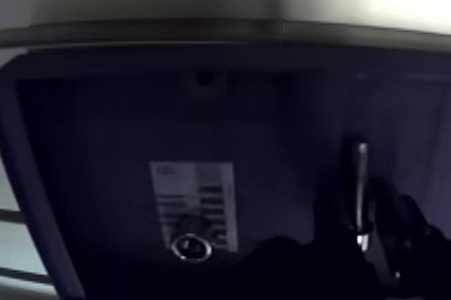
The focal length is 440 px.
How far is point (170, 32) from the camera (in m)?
0.157
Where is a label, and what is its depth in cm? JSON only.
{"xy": [193, 185], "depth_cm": 18.2}
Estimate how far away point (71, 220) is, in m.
0.184
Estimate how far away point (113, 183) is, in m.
0.183
